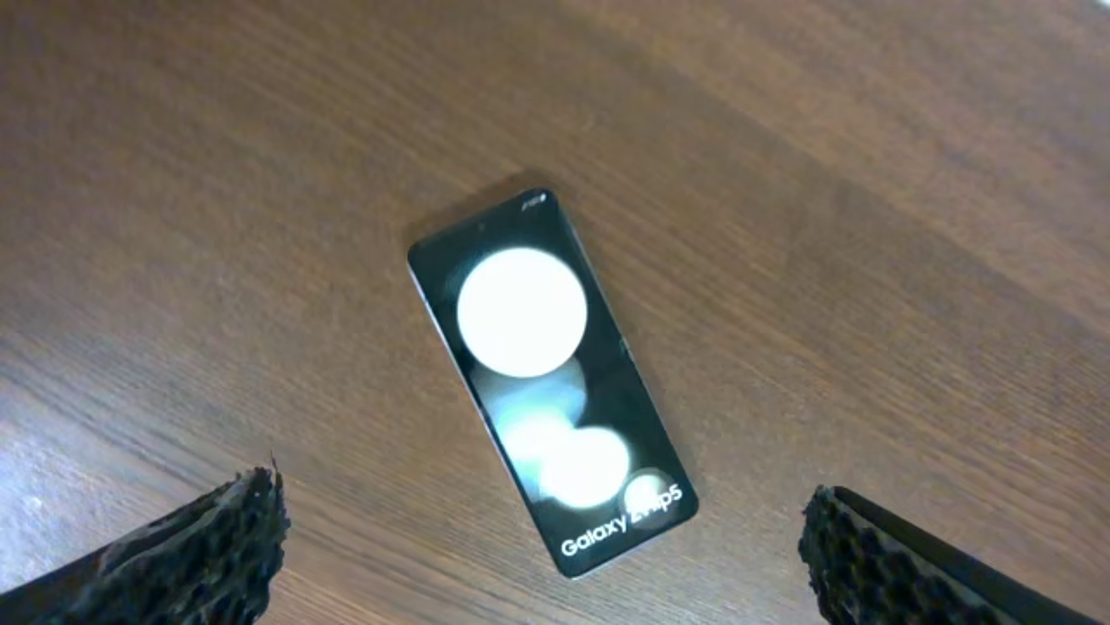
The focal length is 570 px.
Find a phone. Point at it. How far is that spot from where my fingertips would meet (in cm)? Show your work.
Where the fingertips would meet: at (550, 513), depth ≈ 9.5 cm
Phone: at (503, 275), depth ≈ 25.0 cm
Ahead = object depth − fingertip depth = 25.0 − 9.5 = 15.5 cm
Right of the fingertips ≈ -2.2 cm
Down from the fingertips ≈ -5.1 cm
Total distance = √(ahead² + right² + down²) = √(15.5² + (-2.2)² + (-5.1)²) = 16.5 cm
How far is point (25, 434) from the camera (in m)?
0.24
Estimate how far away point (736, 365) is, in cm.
26.8
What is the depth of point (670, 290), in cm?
26.5
